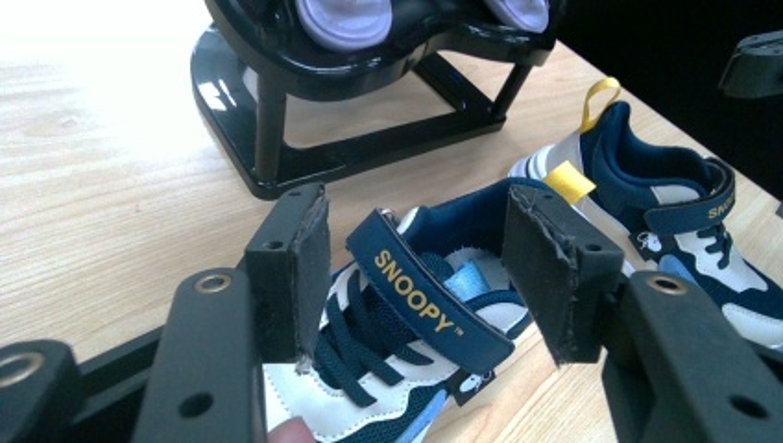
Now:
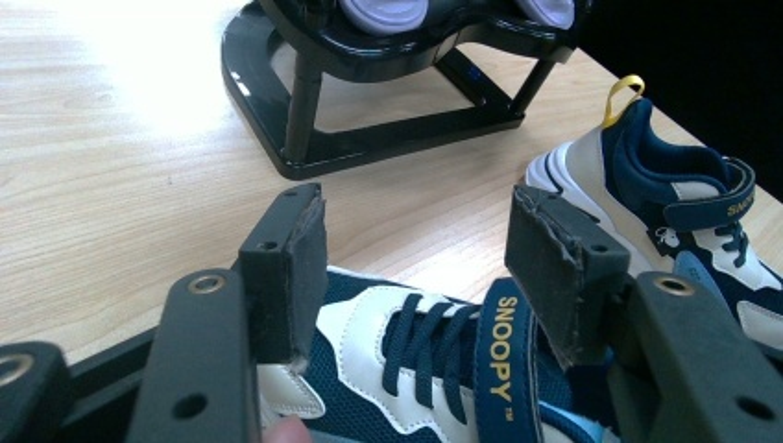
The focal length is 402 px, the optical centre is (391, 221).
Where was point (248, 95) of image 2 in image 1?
[219, 112]
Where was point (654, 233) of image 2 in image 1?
[636, 238]
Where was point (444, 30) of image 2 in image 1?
[411, 41]
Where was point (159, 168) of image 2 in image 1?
[127, 196]
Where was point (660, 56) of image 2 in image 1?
[645, 47]
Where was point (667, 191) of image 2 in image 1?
[647, 195]
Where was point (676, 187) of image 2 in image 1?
[656, 191]
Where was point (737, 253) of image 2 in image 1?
[721, 255]
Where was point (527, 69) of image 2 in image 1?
[507, 70]
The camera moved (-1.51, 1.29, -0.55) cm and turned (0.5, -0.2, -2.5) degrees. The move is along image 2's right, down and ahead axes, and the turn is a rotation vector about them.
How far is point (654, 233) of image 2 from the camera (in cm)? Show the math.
Match in image 1: (636, 238)
Lens distortion: small
With the camera's turn undone = (636, 238) rotated by (-0.5, 0.2, 2.5) degrees = (637, 252)
Disparity in y = 252 − 233 = 19 px
Pixels from centre = 252 − 221 = 31 px
Depth = (focal length × move down − pixels from centre × move ahead) ÷ disparity = (402 × 1.29 − 31 × (-0.55)) ÷ 19 = (518.58 − (-17.05)) ÷ 19 = 535.63 ÷ 19 = 28.2 cm
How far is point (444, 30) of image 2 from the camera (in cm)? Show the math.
Match in image 1: (411, 41)
Lens distortion: small
With the camera's turn undone = (411, 41) rotated by (-0.5, 0.2, 2.5) degrees = (420, 46)
Disparity in x = 420 − 444 = -24 px
Pixels from centre = 420 − 391 = 29 px
Depth = (focal length × move right − pixels from centre × move ahead) ÷ disparity = (402 × (-1.51) − 29 × (-0.55)) ÷ (-24) = (-607.02 − (-15.95)) ÷ (-24) = -591.07 ÷ (-24) = 24.6 cm
